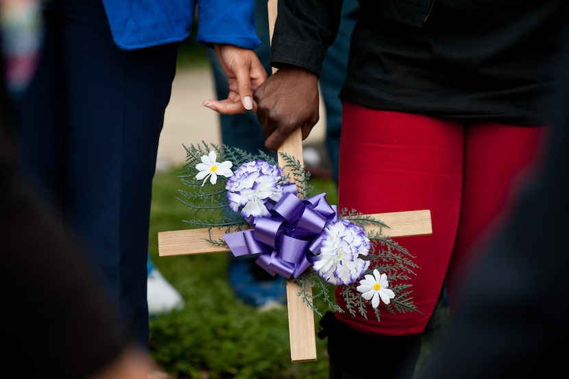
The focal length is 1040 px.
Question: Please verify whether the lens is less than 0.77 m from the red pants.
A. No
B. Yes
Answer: A.

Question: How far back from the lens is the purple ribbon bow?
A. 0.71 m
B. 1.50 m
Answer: B.

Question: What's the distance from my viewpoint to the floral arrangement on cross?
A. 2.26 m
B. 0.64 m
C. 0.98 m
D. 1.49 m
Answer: D.

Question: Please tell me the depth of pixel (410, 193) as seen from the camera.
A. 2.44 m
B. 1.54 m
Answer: B.

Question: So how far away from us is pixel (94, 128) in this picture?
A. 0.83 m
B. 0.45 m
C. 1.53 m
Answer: C.

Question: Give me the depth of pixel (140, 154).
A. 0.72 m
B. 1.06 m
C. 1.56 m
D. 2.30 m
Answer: C.

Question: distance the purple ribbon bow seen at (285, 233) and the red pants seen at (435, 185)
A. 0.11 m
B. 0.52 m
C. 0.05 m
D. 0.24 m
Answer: D.

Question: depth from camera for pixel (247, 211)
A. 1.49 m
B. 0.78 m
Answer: A.

